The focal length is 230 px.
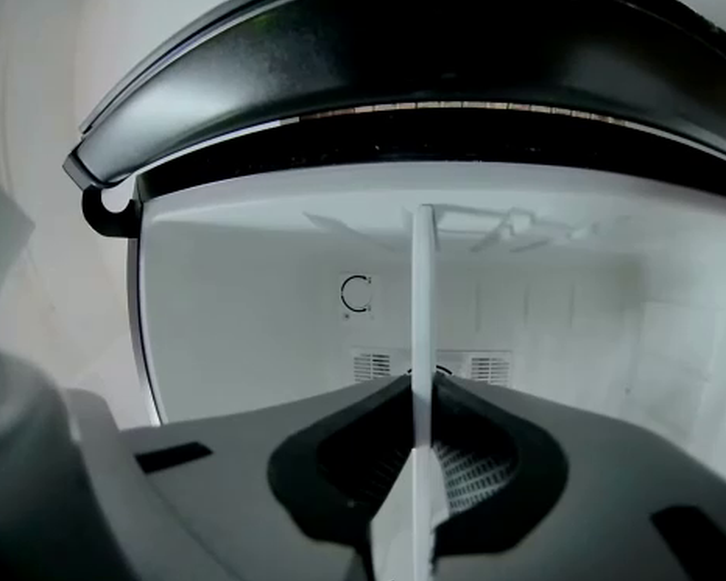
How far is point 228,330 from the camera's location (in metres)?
0.308

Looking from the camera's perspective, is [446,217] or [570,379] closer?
[446,217]

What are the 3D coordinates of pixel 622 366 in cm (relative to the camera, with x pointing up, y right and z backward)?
(-10.9, 30.8, -17.7)

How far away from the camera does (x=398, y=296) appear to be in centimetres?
27.7

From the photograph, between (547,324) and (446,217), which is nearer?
(446,217)

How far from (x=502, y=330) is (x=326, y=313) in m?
0.217

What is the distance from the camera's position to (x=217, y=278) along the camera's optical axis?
11.66 inches

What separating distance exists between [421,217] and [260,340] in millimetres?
294

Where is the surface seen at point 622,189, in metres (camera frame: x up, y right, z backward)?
(0.035, 0.091, -0.047)

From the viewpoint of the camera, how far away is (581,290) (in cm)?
20.3

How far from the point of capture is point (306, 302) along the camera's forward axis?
0.304 m

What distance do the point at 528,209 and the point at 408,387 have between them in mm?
89

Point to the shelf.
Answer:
(422, 316)

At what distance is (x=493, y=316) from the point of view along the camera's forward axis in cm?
24.7

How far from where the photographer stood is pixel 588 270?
19.6 centimetres

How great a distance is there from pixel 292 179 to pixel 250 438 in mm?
89

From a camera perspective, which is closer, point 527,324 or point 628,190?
point 628,190

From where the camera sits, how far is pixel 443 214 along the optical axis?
92 millimetres
